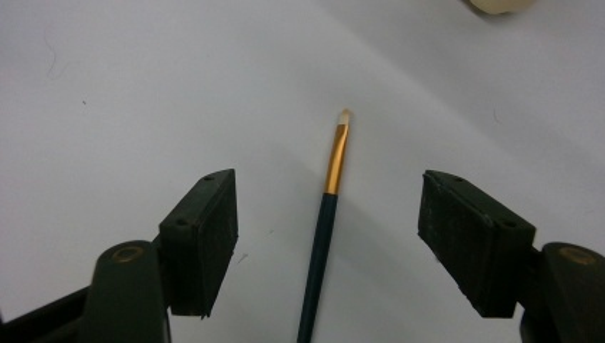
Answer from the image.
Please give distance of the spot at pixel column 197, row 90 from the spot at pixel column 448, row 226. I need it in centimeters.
13.6
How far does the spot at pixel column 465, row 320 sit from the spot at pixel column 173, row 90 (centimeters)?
18.6
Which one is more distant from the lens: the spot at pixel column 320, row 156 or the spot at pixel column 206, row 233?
spot at pixel column 320, row 156
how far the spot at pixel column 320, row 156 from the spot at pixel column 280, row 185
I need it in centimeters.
2.5
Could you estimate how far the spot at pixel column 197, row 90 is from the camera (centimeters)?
16.3
